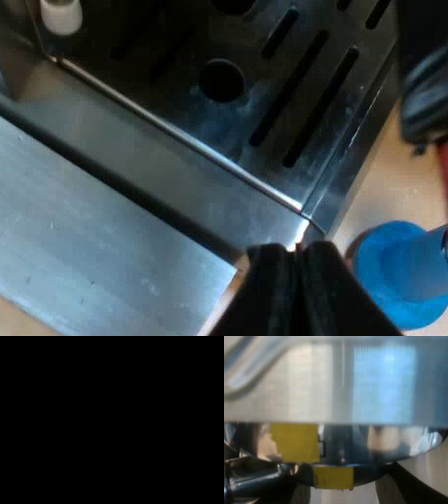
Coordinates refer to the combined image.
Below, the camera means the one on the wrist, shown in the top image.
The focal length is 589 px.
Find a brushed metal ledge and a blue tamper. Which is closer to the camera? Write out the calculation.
Brushed metal ledge: pixel (70, 237), depth ≈ 20.9 cm
Blue tamper: pixel (407, 273), depth ≈ 25.3 cm
Depths: 20.9 < 25.3
Closer: brushed metal ledge
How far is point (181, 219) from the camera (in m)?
0.223
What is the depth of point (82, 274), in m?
0.206
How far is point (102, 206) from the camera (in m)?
0.216
